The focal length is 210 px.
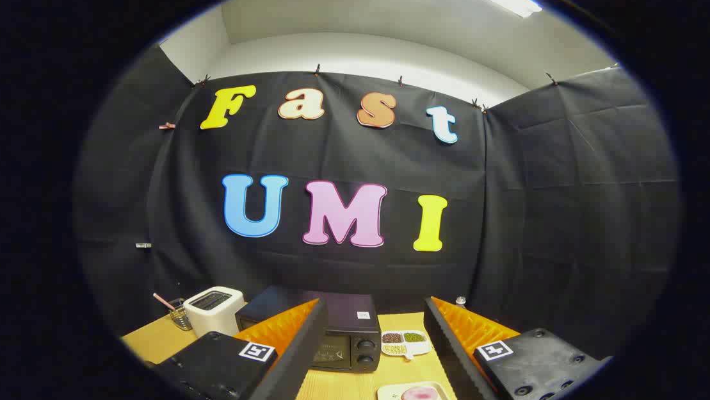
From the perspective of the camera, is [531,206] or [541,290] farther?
[531,206]

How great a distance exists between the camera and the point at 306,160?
0.93 metres

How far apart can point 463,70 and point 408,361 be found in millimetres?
2026

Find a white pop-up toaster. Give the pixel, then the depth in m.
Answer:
(214, 309), 0.367 m

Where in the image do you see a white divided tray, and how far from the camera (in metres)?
(405, 347), 0.454 metres

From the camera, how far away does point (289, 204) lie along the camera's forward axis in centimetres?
89.0

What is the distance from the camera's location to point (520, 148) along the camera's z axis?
2.925ft

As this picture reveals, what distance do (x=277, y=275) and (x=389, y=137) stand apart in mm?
917

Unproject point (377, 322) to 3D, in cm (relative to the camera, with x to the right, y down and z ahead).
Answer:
(4.2, 30.1, 37.7)

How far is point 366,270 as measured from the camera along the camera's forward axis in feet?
2.92

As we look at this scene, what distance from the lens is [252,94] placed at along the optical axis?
91.2cm

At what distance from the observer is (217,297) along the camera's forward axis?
45.1cm

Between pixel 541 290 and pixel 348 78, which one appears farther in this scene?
pixel 348 78

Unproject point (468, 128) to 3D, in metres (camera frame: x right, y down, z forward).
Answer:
(0.680, -0.523, 1.091)

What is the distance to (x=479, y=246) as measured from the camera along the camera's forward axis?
1.00 m

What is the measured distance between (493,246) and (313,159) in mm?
1060

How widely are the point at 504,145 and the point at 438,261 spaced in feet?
2.92

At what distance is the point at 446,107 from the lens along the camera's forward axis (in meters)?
1.09

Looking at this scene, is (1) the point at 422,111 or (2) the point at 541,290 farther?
(1) the point at 422,111

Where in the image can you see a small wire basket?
(182, 318)
